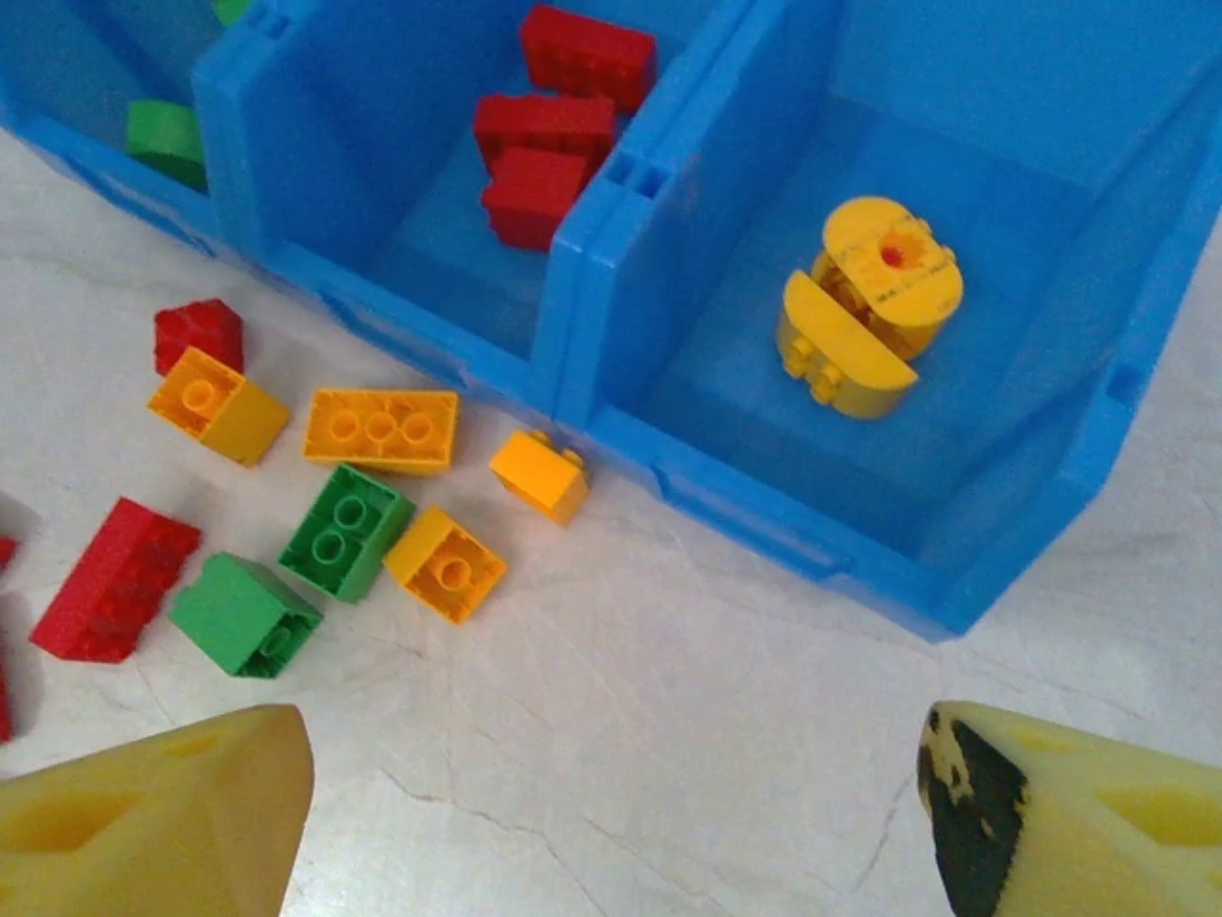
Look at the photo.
the small red lego at pixel (x=121, y=581) width, estimated:
3.6 cm
approx. length of the small red lego at pixel (x=121, y=581):
6.3 cm
